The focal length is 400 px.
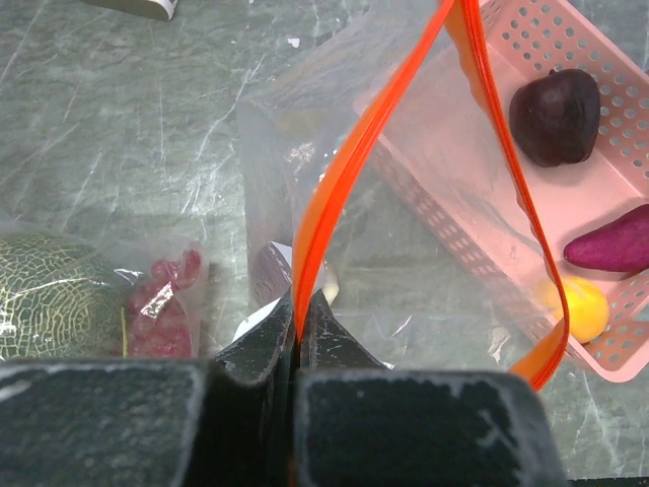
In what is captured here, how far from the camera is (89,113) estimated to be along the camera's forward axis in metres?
0.39

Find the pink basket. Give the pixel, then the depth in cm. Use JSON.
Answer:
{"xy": [598, 56], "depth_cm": 34.4}

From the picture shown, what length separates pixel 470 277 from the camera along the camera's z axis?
1.231 ft

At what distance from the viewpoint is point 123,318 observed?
0.964 ft

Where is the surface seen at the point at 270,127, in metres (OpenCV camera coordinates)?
(-0.053, -0.118, 0.394)

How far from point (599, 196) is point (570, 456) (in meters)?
0.25

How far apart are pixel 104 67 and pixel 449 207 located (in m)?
0.37

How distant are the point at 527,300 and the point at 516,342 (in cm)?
5.2

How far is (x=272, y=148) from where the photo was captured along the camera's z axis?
39.1 centimetres

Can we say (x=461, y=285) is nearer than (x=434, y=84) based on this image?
Yes

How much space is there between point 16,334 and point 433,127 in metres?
0.38

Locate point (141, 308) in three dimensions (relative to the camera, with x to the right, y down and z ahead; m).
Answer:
(-0.137, 0.047, 0.298)

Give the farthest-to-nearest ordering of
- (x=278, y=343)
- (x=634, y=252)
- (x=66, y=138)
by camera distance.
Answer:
(x=66, y=138) > (x=634, y=252) > (x=278, y=343)

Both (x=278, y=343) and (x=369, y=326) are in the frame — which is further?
(x=369, y=326)

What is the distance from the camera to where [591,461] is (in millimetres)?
350

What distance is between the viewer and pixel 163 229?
373 millimetres

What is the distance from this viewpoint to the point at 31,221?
37.0 centimetres

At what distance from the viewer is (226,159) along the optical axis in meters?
0.39
